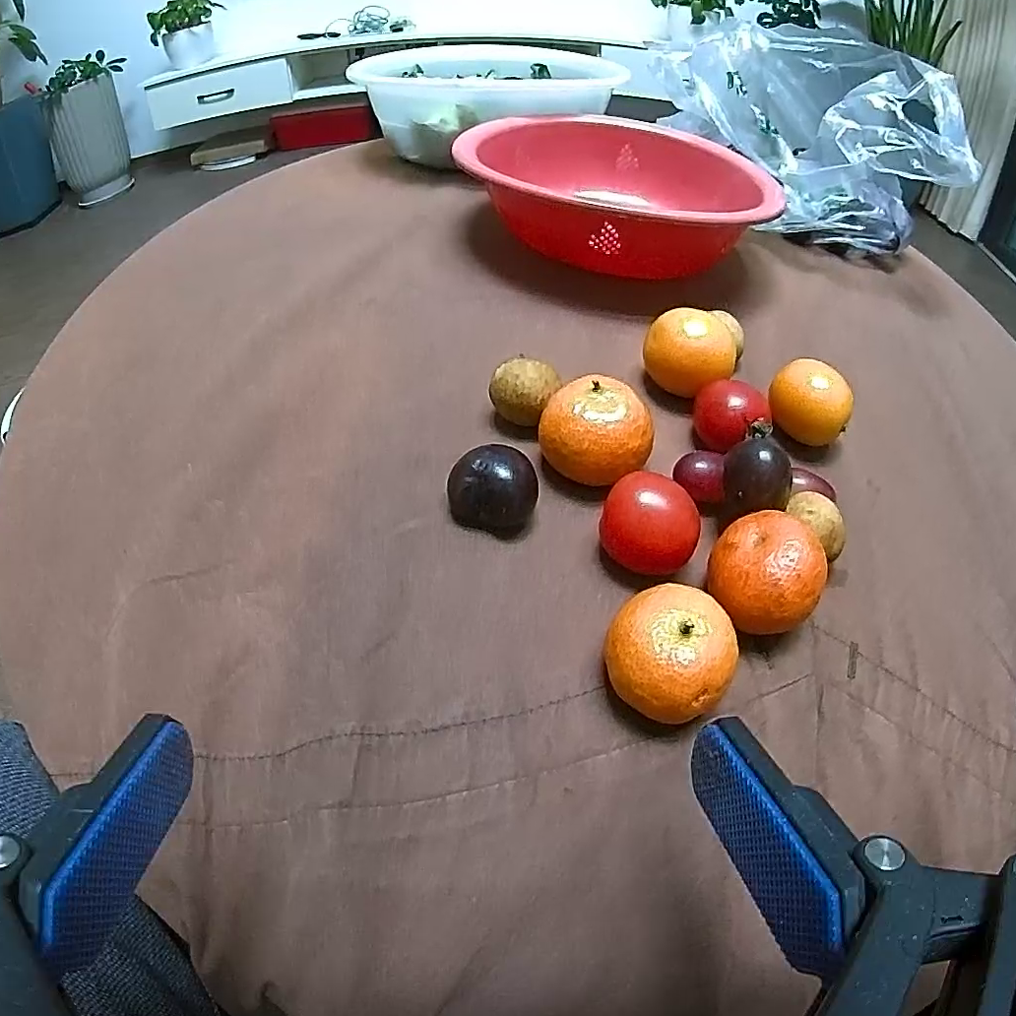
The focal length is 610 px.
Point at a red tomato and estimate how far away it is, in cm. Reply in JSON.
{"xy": [648, 516], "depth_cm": 17.5}
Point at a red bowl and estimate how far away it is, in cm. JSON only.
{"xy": [632, 169], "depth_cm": 35.2}
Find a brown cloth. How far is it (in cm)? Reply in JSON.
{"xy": [429, 854], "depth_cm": 14.4}
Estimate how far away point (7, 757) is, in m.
0.151
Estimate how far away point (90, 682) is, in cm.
17.5
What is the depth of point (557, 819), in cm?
14.7
